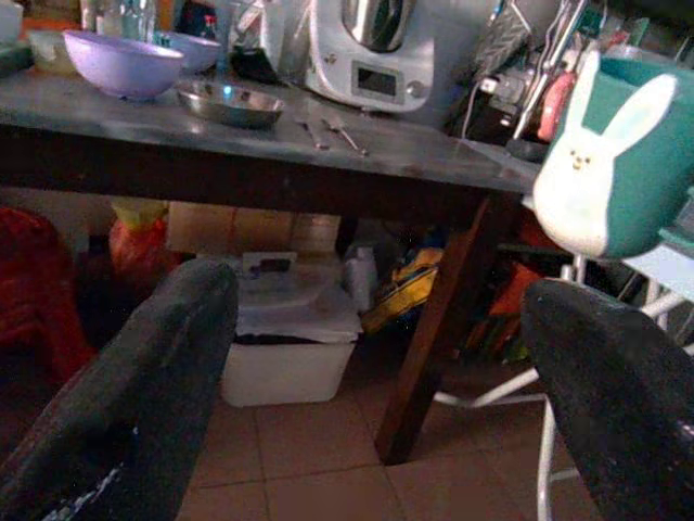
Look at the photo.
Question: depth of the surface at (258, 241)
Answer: 109.7 centimeters

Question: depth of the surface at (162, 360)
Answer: 6.6 centimeters

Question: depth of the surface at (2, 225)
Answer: 69.0 centimeters

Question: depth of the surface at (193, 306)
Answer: 7.7 centimeters

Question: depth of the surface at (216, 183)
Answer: 55.0 centimeters

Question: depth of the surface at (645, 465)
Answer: 6.5 centimeters

